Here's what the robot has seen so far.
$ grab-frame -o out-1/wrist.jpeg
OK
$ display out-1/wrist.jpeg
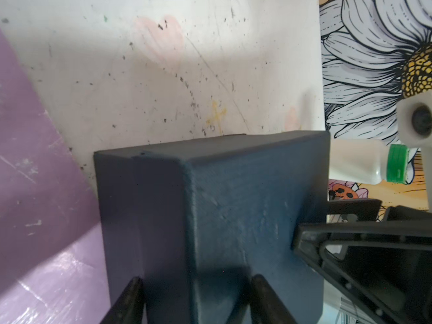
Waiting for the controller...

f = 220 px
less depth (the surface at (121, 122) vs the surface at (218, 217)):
The surface at (218, 217)
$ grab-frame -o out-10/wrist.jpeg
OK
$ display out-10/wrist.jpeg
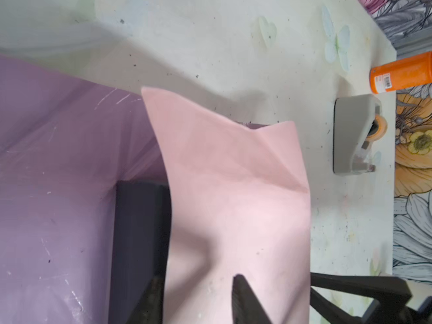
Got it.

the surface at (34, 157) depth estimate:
13 centimetres
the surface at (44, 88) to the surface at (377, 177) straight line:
60 centimetres
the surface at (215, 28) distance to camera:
22 centimetres
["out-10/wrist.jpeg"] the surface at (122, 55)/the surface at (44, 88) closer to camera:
The surface at (44, 88)
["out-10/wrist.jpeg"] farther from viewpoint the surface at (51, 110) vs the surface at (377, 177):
The surface at (377, 177)
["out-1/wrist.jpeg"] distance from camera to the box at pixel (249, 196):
9 centimetres
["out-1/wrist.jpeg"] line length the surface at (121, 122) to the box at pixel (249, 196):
8 centimetres
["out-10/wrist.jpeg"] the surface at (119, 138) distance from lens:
16 centimetres
